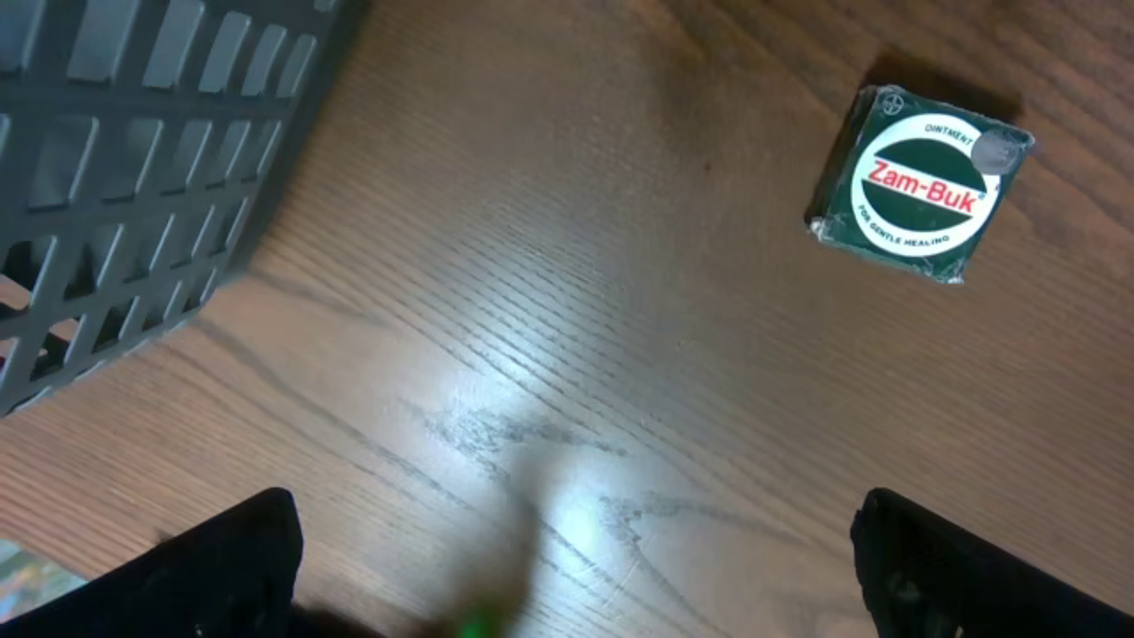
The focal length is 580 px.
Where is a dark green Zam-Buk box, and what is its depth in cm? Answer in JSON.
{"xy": [911, 197], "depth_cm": 23.0}
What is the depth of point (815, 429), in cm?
28.6
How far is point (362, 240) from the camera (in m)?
0.294
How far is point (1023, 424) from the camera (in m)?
0.271
